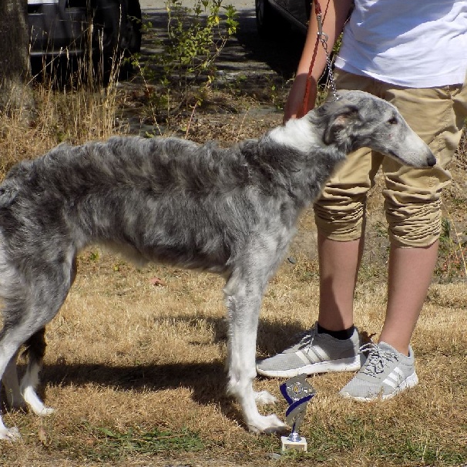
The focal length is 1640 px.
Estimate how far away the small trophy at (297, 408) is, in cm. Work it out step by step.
Edges: (297, 376), (297, 450)
True size ≈ 33.4 cm
Apparent size = 450 − 376 = 74 px
Depth = focal length × true size ÷ apparent size = 1640 × 33.4 ÷ 74 = 740.2 cm
